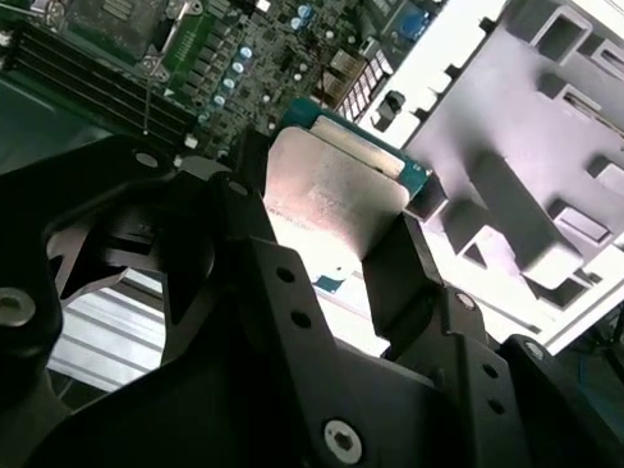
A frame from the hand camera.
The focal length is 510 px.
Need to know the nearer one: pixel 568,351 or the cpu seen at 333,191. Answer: the cpu seen at 333,191
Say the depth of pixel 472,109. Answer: 40.5 cm
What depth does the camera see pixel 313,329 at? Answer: 8.1 cm
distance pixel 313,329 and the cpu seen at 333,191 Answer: 7.2 cm
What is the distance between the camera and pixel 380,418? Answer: 8.0 cm
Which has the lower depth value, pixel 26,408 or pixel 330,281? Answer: pixel 26,408
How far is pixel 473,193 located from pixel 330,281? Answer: 31.3 cm
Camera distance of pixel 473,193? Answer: 44.4 cm
